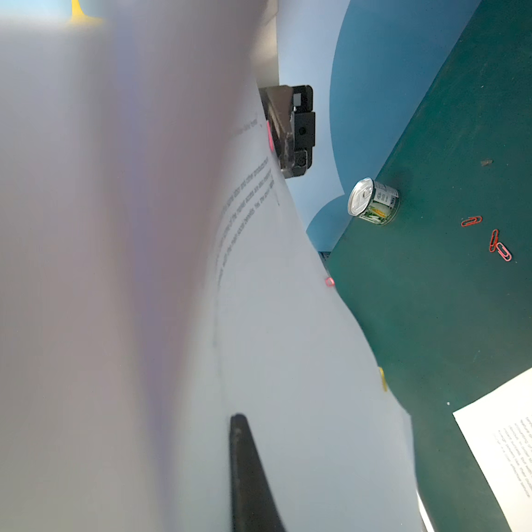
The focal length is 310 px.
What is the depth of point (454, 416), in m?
0.390
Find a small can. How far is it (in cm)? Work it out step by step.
Pixel: (372, 201)
Edge pixels: (351, 192), (396, 211)
Size in pixels = √((396 − 351)² + (211 − 192)²) = 49 px
True size ≈ 9.2 cm
Distance from the camera = focal length × true size ÷ size in pixels = 310 × 9.2 ÷ 49 = 58.2 cm
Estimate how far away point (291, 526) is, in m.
0.078
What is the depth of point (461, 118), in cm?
51.4
